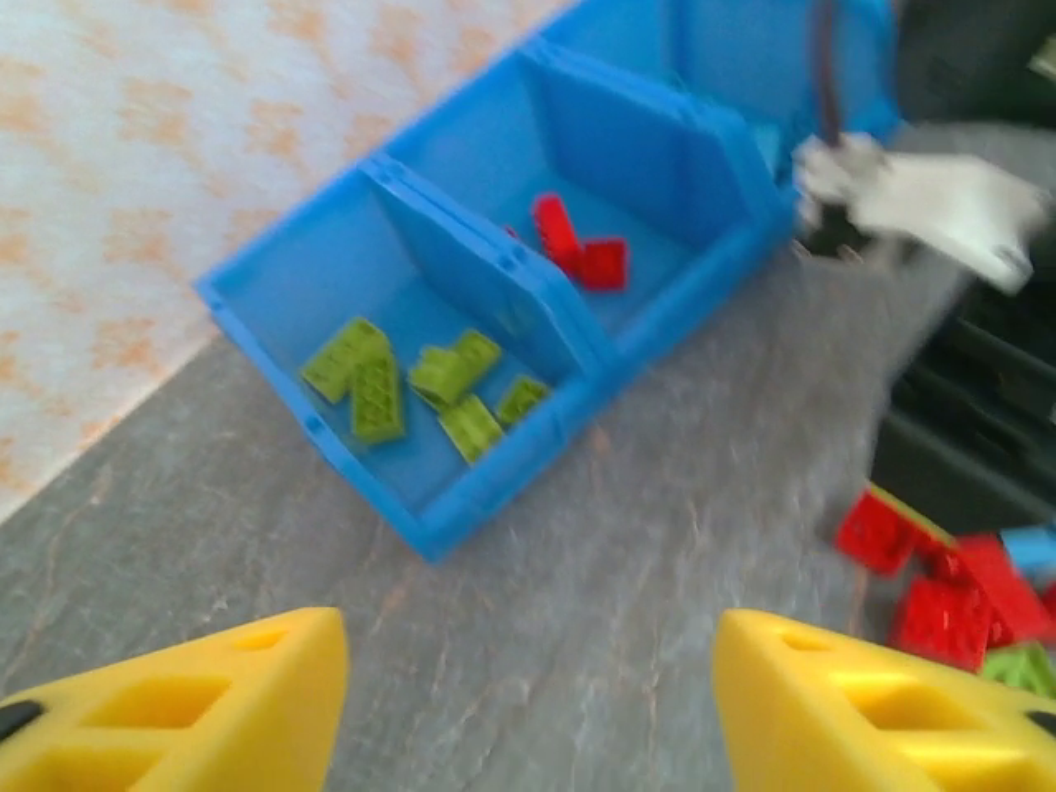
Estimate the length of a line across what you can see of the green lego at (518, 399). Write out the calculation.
True span ≈ 3.5 cm
Edge pixels: (499, 419), (536, 382)
Span in the image = √((536 - 499)² + (419 - 382)²) = 52 px
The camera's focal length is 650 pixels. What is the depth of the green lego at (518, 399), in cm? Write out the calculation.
Depth = focal length · true span / span in the image = 650 · 3.5 / 52 = 43.8 cm
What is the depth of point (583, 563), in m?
0.388
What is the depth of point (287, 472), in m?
0.476
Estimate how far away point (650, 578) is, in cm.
37.3
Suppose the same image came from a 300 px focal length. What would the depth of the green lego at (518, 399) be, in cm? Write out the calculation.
Depth = focal length · true span / span in the image = 300 · 3.5 / 52 = 20.2 cm
